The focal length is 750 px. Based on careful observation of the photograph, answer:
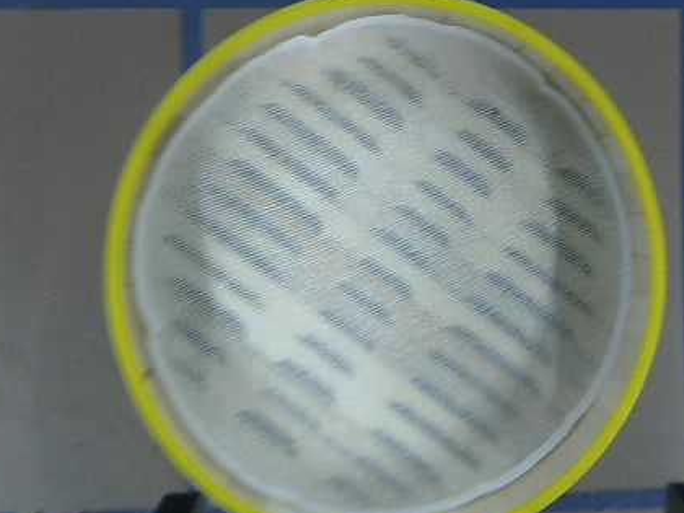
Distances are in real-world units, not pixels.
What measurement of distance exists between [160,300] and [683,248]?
24.6cm

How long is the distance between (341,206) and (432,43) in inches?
3.36

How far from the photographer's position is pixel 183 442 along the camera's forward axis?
13.11 inches

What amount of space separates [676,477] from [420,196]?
18.5 cm

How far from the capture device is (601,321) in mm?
349

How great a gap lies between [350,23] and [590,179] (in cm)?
13.1

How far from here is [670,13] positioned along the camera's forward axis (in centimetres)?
34.5

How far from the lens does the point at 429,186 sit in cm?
35.0

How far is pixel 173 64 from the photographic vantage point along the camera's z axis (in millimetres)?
347

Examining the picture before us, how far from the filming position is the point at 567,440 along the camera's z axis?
34.5 cm

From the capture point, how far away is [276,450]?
13.75 inches

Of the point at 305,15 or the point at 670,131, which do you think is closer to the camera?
the point at 305,15

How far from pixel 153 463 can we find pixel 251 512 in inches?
2.25

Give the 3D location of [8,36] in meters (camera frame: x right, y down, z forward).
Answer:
(-0.152, -0.100, 0.346)

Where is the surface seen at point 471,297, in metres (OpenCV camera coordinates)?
(0.061, 0.019, 0.353)

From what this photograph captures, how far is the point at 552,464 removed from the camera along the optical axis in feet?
1.122

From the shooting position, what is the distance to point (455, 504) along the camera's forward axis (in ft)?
1.139

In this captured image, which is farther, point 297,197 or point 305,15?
point 297,197

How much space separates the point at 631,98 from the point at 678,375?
135 mm

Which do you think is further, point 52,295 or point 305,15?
point 52,295

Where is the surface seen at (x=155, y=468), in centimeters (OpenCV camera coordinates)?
(-8.6, 9.8, 36.0)
